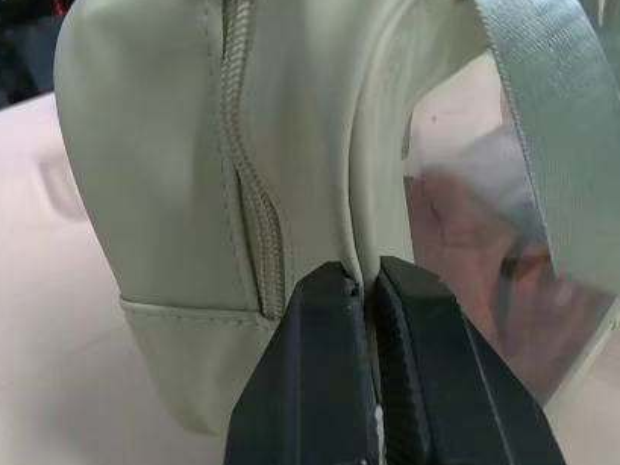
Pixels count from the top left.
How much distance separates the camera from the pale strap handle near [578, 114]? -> 4.3 inches
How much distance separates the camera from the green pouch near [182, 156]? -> 5.2 inches
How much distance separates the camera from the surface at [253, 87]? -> 4.4 inches
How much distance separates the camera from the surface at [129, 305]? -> 6.3 inches
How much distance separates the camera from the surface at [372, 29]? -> 3.9 inches
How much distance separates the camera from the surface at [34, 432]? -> 8.6 inches
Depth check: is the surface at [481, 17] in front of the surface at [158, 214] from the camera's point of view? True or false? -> True
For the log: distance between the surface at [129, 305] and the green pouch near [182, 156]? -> 2.0 inches
